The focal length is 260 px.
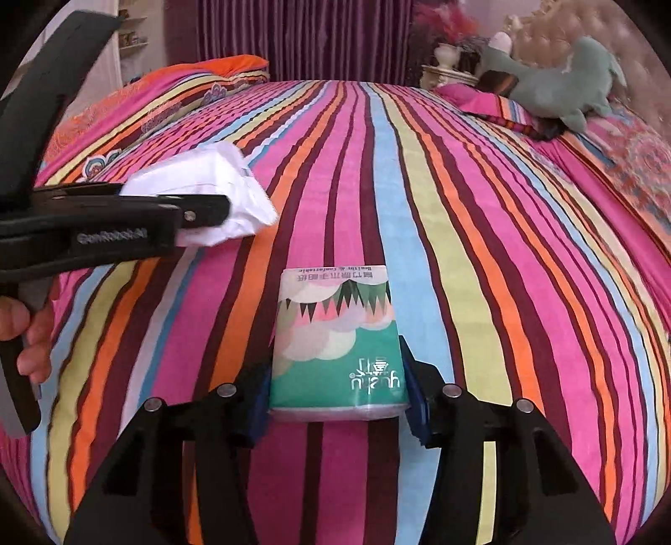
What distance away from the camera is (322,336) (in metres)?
0.10

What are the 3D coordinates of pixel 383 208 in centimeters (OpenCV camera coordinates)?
(3.9, -6.0, 21.9)

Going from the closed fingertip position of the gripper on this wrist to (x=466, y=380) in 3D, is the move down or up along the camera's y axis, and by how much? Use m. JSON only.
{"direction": "down", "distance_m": 0.020}

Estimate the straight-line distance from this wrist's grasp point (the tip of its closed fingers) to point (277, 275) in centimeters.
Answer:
6.7

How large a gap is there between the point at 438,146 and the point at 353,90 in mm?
577

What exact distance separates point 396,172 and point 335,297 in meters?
0.22

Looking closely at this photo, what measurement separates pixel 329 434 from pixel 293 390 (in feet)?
0.13

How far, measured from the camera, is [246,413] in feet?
0.21

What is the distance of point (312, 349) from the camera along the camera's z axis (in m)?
0.09

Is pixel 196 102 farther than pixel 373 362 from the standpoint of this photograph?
Yes

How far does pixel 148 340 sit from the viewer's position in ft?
0.42

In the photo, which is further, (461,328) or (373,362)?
(461,328)

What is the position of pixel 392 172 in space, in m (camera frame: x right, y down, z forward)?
(0.059, -0.117, 0.268)

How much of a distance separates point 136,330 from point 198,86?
84.5 centimetres

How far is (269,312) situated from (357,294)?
0.211 feet

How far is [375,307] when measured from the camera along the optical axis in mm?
104

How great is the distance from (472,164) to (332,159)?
205 mm

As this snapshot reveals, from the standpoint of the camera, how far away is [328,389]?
0.275ft

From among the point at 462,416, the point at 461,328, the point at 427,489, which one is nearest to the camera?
the point at 462,416

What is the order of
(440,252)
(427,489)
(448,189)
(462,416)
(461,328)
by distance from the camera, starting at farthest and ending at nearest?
(448,189)
(440,252)
(461,328)
(427,489)
(462,416)

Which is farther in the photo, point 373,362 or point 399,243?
point 399,243

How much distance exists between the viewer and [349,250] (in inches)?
7.19

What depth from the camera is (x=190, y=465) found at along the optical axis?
0.277 feet

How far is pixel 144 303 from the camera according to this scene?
0.14 m

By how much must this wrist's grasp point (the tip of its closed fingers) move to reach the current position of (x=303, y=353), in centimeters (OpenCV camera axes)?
(-1.5, -0.8, -3.7)

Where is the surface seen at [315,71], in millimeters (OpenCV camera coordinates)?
(-238, -1988, 1898)

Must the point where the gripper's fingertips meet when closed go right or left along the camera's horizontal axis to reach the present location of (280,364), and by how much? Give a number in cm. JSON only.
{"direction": "left", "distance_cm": 2.3}
